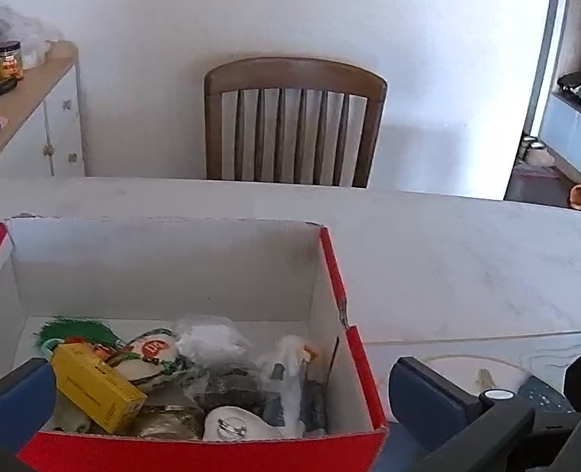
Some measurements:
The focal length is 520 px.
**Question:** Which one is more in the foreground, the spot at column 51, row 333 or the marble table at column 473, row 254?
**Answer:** the spot at column 51, row 333

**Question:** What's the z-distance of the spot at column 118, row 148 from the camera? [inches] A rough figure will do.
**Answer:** 53 in

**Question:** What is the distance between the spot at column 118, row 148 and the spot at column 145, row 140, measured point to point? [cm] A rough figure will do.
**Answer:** 8 cm

